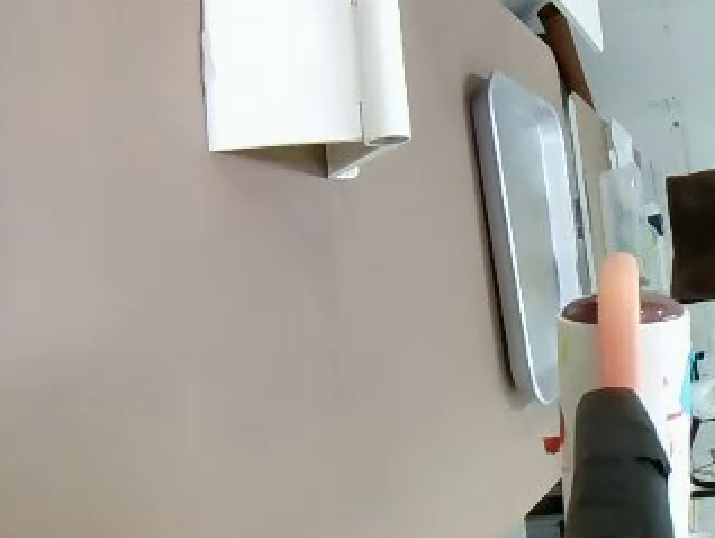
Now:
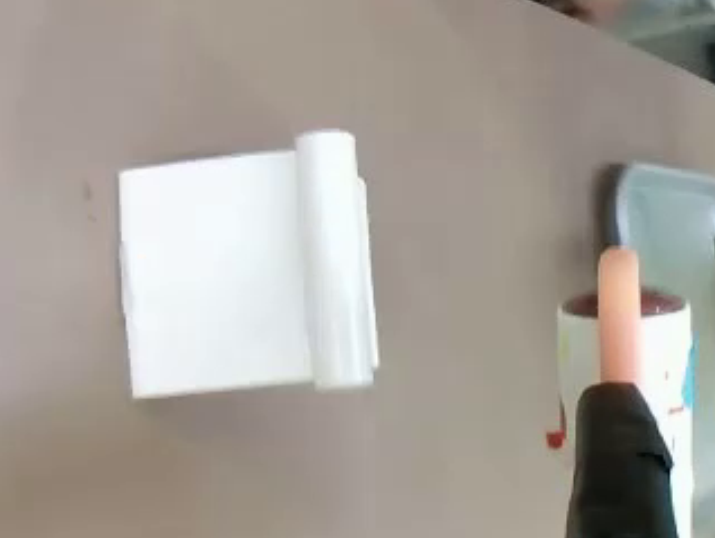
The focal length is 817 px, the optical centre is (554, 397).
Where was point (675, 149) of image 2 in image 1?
[510, 75]
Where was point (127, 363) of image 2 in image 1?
[204, 125]
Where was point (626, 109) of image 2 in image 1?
[479, 33]
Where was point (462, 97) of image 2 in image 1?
out of view
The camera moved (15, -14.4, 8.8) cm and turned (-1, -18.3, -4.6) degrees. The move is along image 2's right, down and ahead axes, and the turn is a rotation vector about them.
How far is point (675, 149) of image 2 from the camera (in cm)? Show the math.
Match in image 1: (510, 75)
Lens distortion: too large to triangulate
Depth ≈ 81.6 cm
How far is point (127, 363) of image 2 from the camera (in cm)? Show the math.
Match in image 1: (204, 125)
Lens distortion: too large to triangulate
Depth ≈ 33.3 cm
